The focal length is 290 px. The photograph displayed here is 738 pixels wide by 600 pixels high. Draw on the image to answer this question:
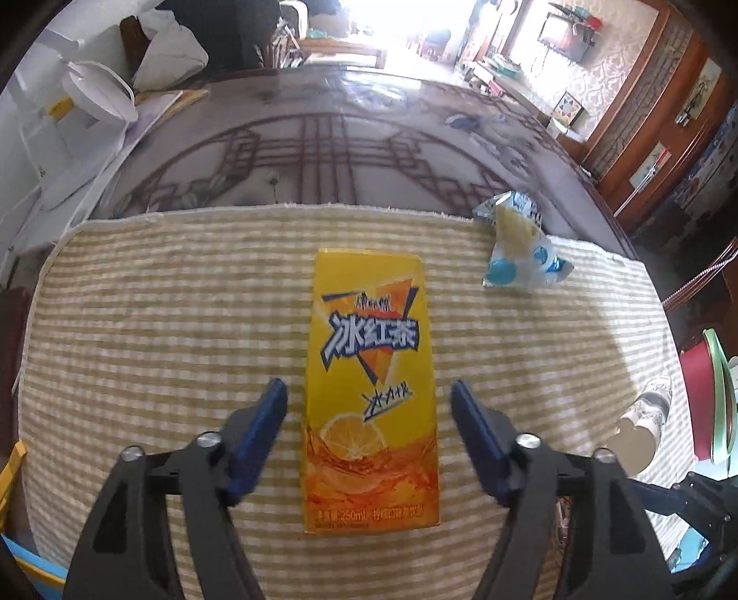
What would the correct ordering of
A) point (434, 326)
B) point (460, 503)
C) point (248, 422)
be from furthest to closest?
point (434, 326) → point (460, 503) → point (248, 422)

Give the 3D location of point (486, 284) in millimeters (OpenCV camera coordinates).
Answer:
(85, -12, 197)

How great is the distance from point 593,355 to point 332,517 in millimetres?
232

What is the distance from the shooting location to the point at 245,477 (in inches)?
2.42

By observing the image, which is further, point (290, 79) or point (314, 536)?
point (290, 79)

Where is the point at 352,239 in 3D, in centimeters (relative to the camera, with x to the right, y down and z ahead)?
(-1.1, -4.2, 19.7)

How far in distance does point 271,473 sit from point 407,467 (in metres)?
0.071

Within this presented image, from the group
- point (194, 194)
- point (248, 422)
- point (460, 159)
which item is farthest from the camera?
point (460, 159)

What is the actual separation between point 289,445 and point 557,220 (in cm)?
33.2

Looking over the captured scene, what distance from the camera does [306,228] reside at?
195 millimetres

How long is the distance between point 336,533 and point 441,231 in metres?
0.206

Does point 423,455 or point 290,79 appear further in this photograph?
point 290,79

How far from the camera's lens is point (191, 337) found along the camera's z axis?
14.5cm

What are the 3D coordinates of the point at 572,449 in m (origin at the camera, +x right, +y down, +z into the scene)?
(0.146, 0.105, 0.146)

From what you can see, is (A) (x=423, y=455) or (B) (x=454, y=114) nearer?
(A) (x=423, y=455)

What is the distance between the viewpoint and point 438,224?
219 mm

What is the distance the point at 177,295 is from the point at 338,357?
0.392ft

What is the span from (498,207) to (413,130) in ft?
0.566

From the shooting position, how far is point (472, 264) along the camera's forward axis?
0.205 meters

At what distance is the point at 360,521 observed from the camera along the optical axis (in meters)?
0.086

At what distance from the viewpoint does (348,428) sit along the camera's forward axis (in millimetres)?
105

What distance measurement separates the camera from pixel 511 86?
2.093 metres

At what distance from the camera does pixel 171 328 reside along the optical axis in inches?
5.68
